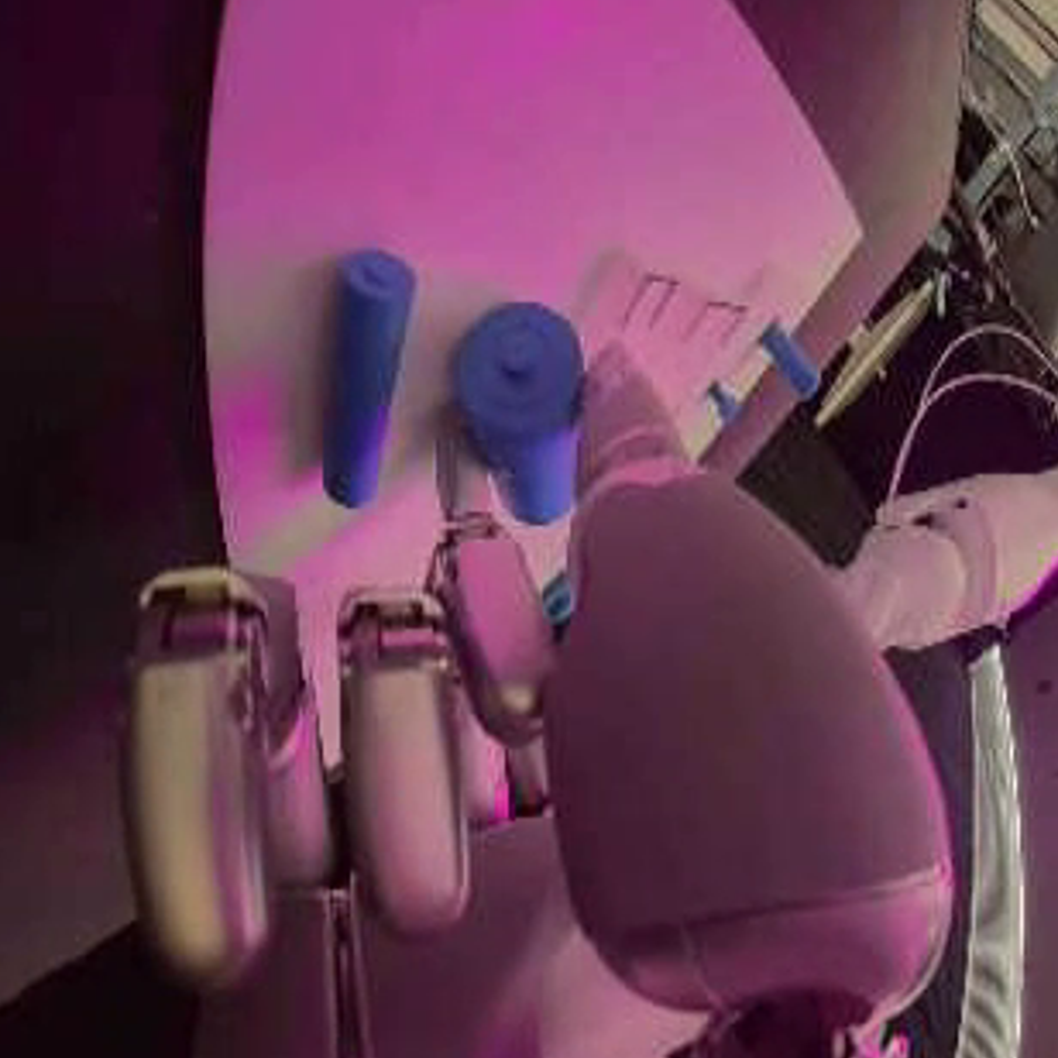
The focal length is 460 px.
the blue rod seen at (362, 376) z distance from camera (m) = 0.08
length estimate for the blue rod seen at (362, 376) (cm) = 5
